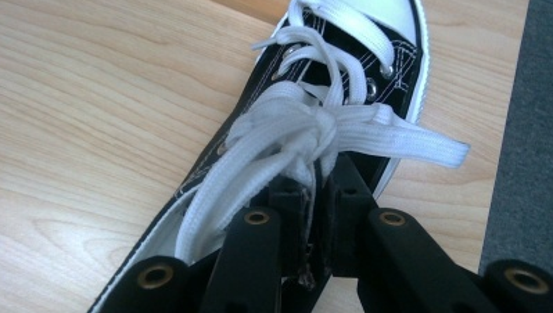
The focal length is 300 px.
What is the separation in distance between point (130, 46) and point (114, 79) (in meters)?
0.025

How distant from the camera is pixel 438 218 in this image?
180 mm

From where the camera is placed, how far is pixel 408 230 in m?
0.068

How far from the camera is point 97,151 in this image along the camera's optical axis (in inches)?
7.00

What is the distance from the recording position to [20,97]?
18.3cm

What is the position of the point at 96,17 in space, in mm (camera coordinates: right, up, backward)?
(-119, 92, -198)

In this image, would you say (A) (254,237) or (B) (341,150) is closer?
(A) (254,237)

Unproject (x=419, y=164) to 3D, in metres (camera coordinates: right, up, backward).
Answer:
(0.089, -0.005, -0.187)

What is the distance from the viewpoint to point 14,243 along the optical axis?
0.536 ft

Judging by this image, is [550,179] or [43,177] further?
[550,179]

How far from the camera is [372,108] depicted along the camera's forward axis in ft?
0.373

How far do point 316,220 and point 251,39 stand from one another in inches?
5.83

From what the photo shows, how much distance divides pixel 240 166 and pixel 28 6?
0.699 feet

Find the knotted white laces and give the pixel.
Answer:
(309, 130)

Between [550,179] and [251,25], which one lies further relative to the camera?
[550,179]

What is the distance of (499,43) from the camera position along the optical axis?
8.32 inches

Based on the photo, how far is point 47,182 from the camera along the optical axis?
172 millimetres
